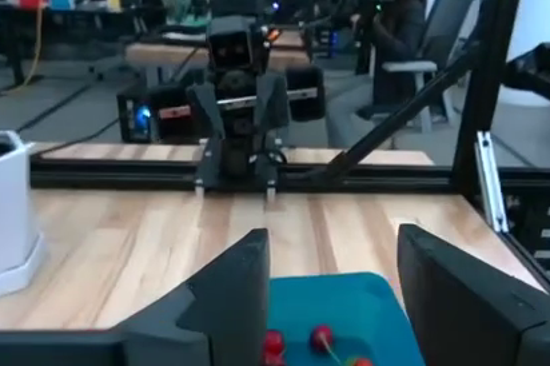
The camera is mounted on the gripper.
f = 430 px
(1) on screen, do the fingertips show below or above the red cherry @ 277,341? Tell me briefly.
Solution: In the picture, the fingertips are above the red cherry @ 277,341.
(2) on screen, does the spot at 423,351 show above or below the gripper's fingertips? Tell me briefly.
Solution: In the image, the spot at 423,351 is below the gripper's fingertips.
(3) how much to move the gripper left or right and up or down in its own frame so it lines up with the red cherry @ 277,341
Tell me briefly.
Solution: Move 2.4 cm left and 21.2 cm down.
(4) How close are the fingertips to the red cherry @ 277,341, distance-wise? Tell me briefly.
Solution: It measures 29.6 cm.
